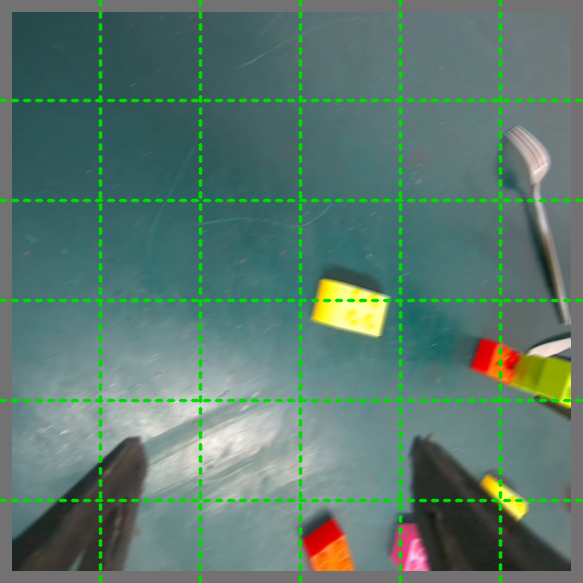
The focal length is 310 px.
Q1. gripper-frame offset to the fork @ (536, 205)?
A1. Right 27.1 cm, up 0.6 cm, forward 26.8 cm

